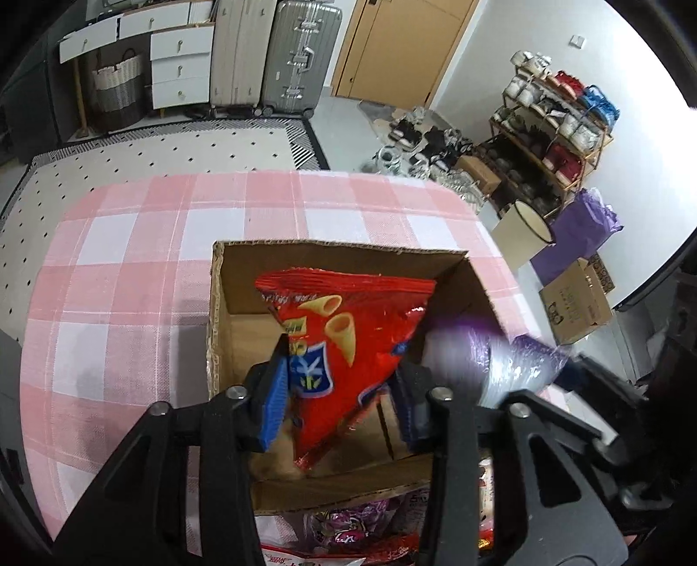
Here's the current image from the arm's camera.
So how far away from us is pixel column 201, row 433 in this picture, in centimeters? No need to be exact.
Pixel column 201, row 433 sits about 6 cm away.

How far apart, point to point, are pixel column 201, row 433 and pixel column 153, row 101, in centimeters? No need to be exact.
Around 227 cm, point to point.

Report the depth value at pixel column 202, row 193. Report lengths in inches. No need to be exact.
Maybe 14 in.

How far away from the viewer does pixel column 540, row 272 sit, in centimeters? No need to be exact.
Estimated at 136 cm.

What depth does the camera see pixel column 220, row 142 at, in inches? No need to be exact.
Roughly 54 in from the viewpoint.

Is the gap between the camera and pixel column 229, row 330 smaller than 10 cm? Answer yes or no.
no

